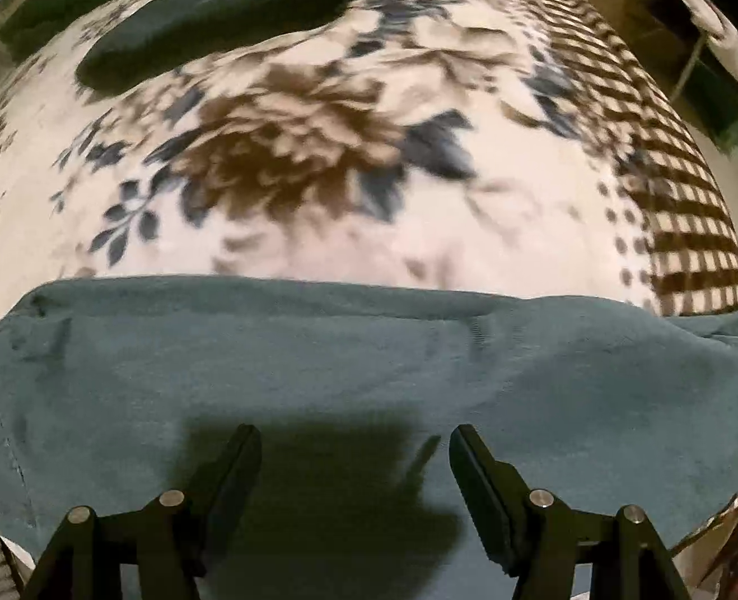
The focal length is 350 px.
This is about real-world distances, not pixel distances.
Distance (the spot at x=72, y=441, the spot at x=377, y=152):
25.3 cm.
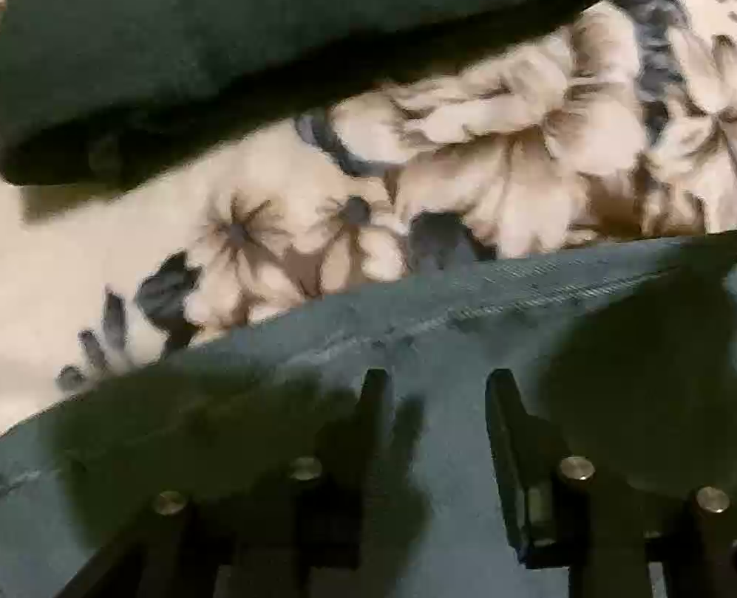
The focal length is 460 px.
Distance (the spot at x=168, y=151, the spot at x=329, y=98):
6.7 cm.
